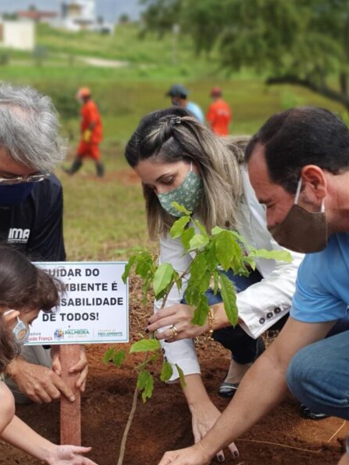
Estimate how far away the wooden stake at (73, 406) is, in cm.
293.6
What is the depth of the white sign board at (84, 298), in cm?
284.4
